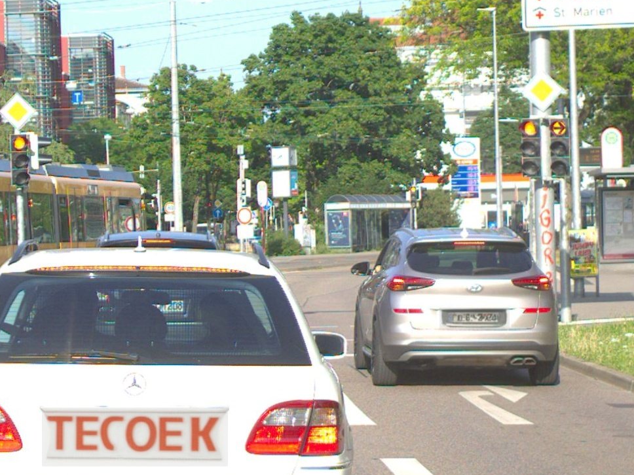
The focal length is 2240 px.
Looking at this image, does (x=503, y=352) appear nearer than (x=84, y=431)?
No

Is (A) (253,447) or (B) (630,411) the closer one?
(A) (253,447)

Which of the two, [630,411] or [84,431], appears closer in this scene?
[84,431]

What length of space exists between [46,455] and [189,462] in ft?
1.76

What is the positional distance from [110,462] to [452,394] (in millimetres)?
13899

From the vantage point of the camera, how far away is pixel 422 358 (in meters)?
22.6

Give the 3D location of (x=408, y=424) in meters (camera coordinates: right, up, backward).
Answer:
(0.76, -1.55, -18.82)

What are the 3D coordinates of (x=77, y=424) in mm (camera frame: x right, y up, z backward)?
(-887, -687, -8278)

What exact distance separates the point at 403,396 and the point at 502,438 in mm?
4596

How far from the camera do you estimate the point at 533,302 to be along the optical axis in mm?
22531

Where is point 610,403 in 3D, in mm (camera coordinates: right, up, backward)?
(2729, -1541, -21070)

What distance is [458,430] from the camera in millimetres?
18307

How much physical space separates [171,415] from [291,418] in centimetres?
61

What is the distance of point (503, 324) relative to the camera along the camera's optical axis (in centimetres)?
2232

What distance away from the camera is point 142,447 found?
839 centimetres

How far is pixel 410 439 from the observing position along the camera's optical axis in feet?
57.2

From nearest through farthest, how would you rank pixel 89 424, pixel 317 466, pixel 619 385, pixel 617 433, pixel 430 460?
pixel 317 466, pixel 89 424, pixel 430 460, pixel 617 433, pixel 619 385

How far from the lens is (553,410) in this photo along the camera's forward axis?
2021cm

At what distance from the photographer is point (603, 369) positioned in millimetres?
25219

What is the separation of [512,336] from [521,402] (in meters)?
1.53

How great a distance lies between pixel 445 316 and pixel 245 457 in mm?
14145

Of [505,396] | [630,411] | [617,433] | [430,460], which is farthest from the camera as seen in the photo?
[505,396]

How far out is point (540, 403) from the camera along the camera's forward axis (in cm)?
2108
